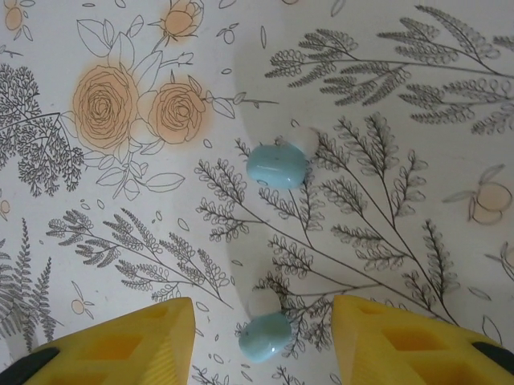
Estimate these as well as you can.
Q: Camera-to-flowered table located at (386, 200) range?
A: 10.9cm
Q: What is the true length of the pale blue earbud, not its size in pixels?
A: 2.5cm
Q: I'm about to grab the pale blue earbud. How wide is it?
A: 1.6cm
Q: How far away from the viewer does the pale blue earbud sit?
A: 11.3cm
